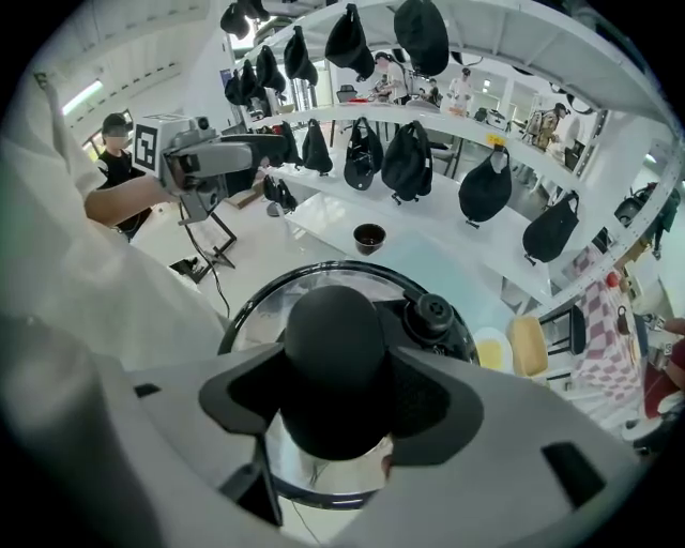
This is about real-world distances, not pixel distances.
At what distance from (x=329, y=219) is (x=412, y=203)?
85.4cm

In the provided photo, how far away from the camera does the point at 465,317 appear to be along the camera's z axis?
369mm

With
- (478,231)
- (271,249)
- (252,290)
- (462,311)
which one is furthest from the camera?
(271,249)

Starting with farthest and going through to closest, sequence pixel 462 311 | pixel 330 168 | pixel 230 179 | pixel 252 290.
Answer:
pixel 252 290 → pixel 330 168 → pixel 462 311 → pixel 230 179

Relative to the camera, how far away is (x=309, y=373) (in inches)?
3.35

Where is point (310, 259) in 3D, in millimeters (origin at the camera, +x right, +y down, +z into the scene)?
(-254, -80, 1383)

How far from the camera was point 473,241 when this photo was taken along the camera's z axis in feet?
1.813

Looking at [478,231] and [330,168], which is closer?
[478,231]

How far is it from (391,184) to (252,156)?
0.523m

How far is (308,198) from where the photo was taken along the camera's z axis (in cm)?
165.6

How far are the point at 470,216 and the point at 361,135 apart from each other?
20.20 inches

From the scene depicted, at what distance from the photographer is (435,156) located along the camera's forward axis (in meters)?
1.048

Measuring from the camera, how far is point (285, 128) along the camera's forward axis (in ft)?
2.215

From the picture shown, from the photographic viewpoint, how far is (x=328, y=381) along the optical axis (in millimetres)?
82

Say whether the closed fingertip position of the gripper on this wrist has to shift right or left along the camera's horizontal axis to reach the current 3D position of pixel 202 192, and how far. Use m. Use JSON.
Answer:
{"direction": "left", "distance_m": 0.176}

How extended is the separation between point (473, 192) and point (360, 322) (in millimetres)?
560

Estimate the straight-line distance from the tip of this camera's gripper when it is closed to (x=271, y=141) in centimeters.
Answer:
25.9

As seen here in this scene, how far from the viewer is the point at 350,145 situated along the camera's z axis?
0.560 meters

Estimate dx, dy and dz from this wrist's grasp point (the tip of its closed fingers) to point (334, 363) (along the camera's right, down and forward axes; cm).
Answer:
(0.4, 0.2, -2.1)

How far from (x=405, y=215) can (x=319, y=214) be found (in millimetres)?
982

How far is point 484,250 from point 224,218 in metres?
2.667

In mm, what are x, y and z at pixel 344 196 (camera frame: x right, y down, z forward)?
(20, -365, 772)

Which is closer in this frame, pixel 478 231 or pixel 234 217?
pixel 478 231

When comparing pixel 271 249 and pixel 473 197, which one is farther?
pixel 271 249

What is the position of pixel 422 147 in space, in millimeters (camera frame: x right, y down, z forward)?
(256, -380, 402)

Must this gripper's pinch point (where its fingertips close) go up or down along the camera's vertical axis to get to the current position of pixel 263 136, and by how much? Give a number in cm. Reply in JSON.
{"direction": "up", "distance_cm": 24.4}

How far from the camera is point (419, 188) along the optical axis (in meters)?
0.499
